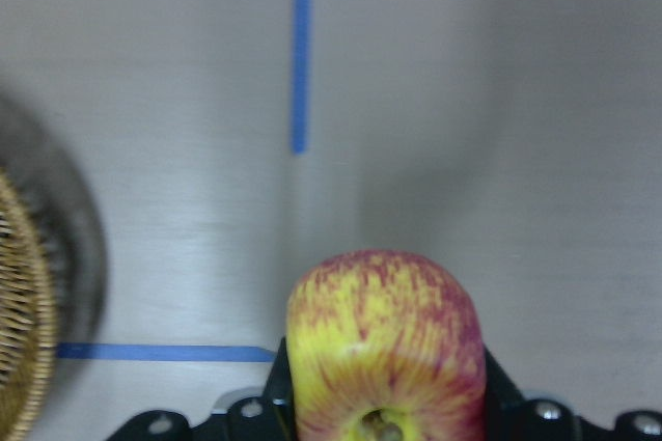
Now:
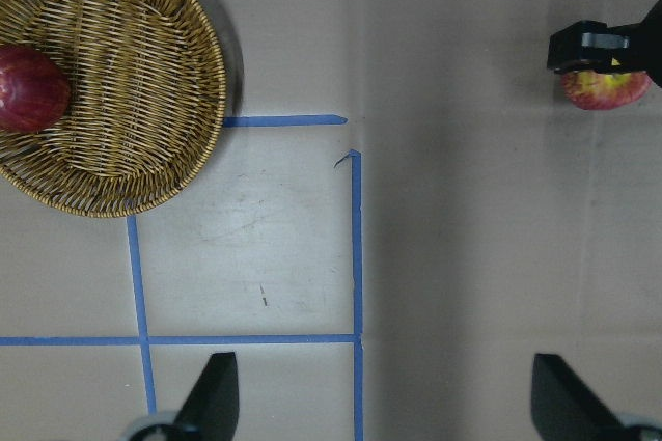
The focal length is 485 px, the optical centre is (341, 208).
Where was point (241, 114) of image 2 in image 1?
[104, 339]
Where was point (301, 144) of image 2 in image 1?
[204, 387]
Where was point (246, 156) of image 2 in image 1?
[116, 401]
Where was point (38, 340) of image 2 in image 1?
out of view
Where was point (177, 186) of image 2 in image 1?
out of view
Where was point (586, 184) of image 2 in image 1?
out of view
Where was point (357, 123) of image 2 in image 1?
hidden
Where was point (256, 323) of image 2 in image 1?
out of view
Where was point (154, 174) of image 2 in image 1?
out of view
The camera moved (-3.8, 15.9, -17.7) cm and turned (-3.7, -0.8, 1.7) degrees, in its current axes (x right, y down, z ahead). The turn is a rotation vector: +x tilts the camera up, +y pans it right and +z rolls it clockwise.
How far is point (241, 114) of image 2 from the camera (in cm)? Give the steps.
Match in image 1: (104, 339)
Lens distortion: small
With the camera's turn undone = (104, 339) rotated by (3.7, 0.8, -1.7) degrees = (119, 312)
Parallax in y = 312 - 114 = 198 px
Pixels from centre = 312 - 208 = 104 px
Depth = (focal length · move down - pixels from centre · move ahead) / parallax = (485 · 15.9 - 104 · (-17.7)) / 198 = (7711.5 - (-1840.8)) / 198 = 9552.3 / 198 = 48.2 cm
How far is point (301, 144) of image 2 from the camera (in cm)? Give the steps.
Match in image 1: (204, 387)
Lens distortion: small
With the camera's turn undone = (204, 387) rotated by (3.7, 0.8, -1.7) degrees = (219, 355)
Parallax in y = 355 - 144 = 211 px
Pixels from centre = 355 - 208 = 147 px
Depth = (focal length · move down - pixels from centre · move ahead) / parallax = (485 · 15.9 - 147 · (-17.7)) / 211 = (7711.5 - (-2601.9)) / 211 = 10313.4 / 211 = 48.9 cm
